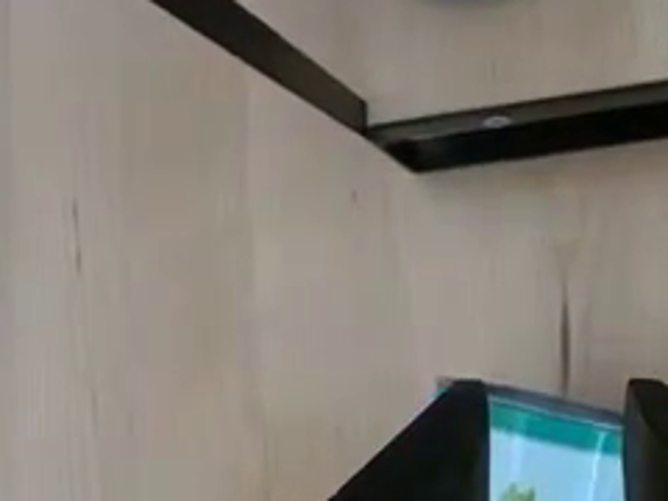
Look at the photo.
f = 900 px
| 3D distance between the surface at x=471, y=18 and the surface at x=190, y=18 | 9.9 cm. |
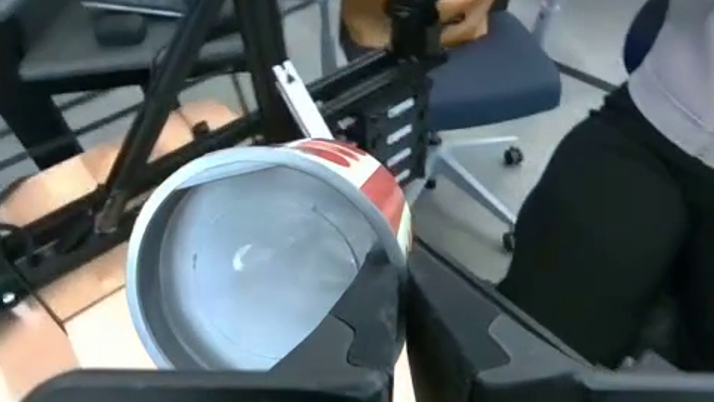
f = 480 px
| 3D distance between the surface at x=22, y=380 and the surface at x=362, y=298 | 43.0 cm. |
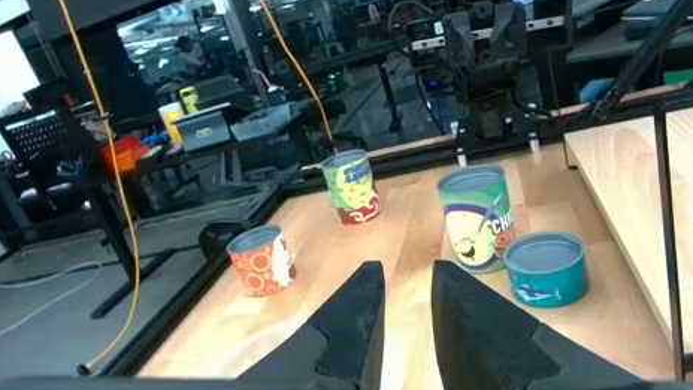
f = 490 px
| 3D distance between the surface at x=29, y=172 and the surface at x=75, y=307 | 96.0 cm. |
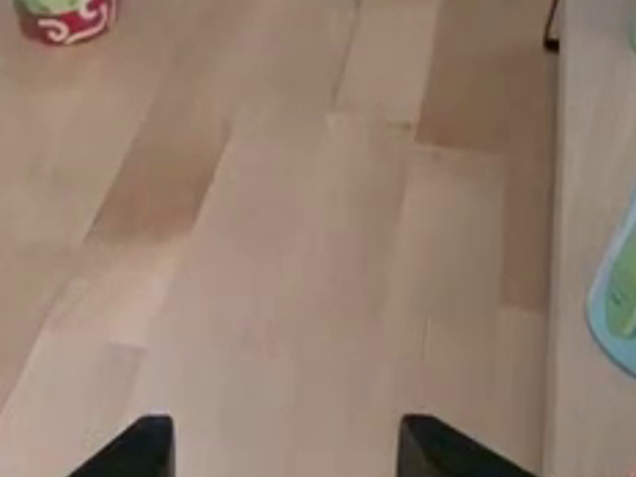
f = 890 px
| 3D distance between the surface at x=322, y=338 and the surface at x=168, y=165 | 13.1 cm. |
